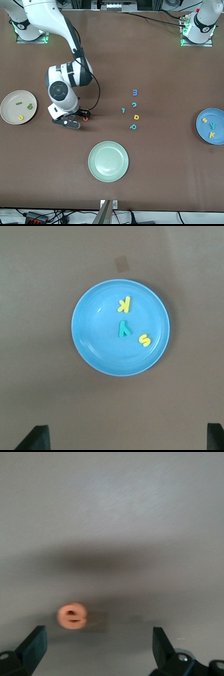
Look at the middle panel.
1. Tool tip moves 8 inches along its heading. Still short of the blue plate seen at column 89, row 346 afterwards? Return JSON.
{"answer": true}
2. Relative to my fingertips, how far to the side is the blue plate seen at column 89, row 346? In inches, please. Return JSON. Count right as positive.
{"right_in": -4.3}
